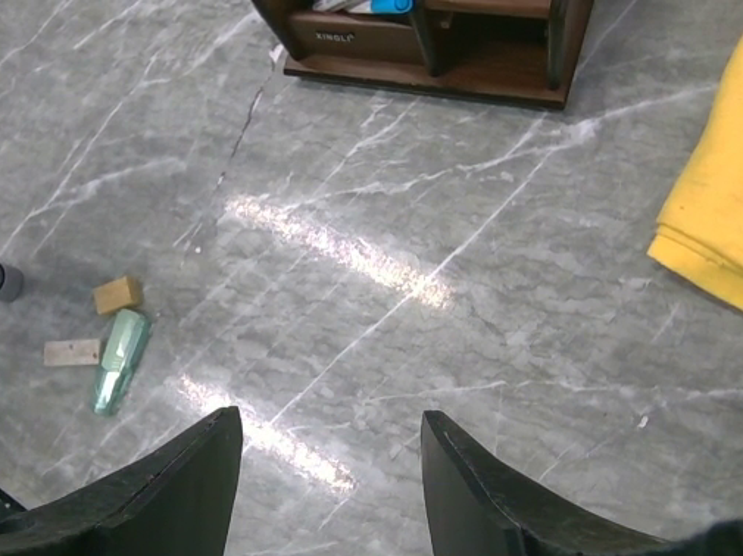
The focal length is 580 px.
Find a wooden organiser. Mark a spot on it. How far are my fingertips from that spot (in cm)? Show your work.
Where the fingertips would meet: pixel (327, 422), depth: about 14.9 cm
Wooden organiser: pixel (489, 50), depth: about 36.8 cm
Ahead = object depth - fingertip depth = 36.8 - 14.9 = 21.9 cm
Right of the fingertips: about 9.6 cm
Down from the fingertips: about -21.1 cm
Total distance = sqrt(ahead^2 + right^2 + down^2) = sqrt(21.9^2 + 9.6^2 + (-21.1)^2) = 31.9 cm
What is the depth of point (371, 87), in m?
0.41
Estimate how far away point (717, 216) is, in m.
0.31
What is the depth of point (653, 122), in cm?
35.3
